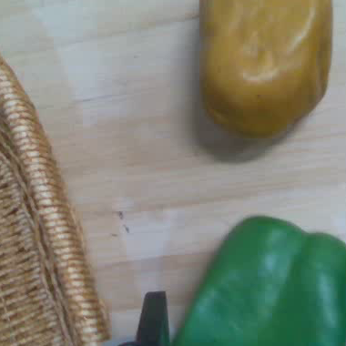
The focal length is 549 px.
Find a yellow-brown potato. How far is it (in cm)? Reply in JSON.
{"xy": [265, 56], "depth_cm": 22.5}
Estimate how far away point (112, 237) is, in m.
0.29
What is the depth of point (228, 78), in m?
0.23
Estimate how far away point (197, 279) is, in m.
0.28
